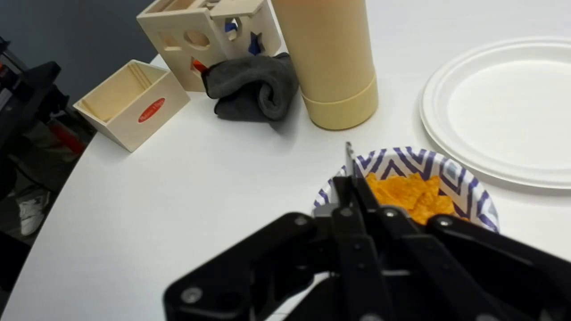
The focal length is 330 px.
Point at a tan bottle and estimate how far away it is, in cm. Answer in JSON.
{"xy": [324, 26], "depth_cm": 30.6}
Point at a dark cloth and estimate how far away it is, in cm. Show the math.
Position in the image: (252, 83)
Edges: (248, 57), (254, 121)
Span in the image = sqrt((254 - 248)^2 + (121 - 57)^2) = 64 px
True span ≈ 8.8 cm
Depth = focal length * true span / span in the image = 330 * 8.8 / 64 = 45.4 cm
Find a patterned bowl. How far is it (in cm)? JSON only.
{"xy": [389, 162], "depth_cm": 32.4}
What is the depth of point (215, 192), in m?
0.41
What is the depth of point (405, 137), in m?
0.38
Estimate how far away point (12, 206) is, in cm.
190.3
